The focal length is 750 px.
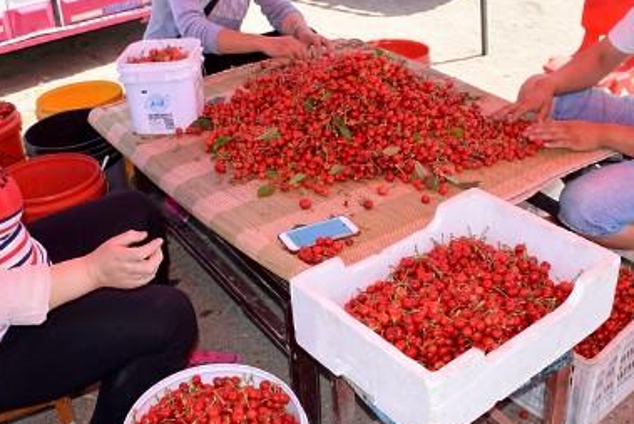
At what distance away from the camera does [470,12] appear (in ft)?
28.0

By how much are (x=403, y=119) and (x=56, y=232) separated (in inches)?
60.1

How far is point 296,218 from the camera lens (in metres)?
2.96

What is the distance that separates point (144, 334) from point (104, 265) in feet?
1.22

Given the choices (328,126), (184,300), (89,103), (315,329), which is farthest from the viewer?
(89,103)

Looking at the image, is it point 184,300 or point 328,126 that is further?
point 328,126

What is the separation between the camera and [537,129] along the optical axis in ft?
11.0

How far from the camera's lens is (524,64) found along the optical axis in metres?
6.95

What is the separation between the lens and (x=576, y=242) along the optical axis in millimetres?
2328

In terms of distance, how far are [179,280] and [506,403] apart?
196 centimetres

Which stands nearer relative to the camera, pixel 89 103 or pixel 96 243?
pixel 96 243

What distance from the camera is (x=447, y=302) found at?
2.23 m

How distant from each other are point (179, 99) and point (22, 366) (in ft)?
5.16

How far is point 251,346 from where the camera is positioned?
12.5 feet

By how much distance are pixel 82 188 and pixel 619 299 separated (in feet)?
8.08

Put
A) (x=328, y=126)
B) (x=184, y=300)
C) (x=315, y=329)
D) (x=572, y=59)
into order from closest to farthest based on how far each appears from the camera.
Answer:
(x=315, y=329) < (x=184, y=300) < (x=328, y=126) < (x=572, y=59)

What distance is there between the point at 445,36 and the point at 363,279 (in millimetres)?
5957

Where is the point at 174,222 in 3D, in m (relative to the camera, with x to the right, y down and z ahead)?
(-0.75, 0.05, 3.96)

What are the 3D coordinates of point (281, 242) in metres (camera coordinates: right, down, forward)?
(-0.13, 0.11, 2.79)

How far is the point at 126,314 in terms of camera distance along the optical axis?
2.50 m

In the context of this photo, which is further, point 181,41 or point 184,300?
point 181,41

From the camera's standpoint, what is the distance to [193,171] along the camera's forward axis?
10.9 feet

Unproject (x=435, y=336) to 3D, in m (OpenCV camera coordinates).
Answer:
(0.33, 0.34, 2.09)
